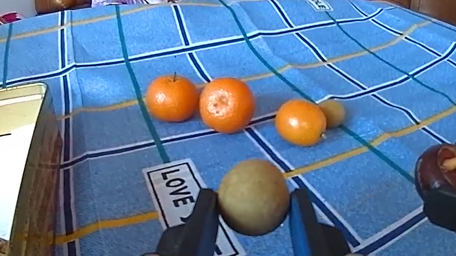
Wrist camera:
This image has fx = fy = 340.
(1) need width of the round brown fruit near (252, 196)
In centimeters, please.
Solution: 2.4
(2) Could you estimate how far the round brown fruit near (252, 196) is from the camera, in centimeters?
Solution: 10.8
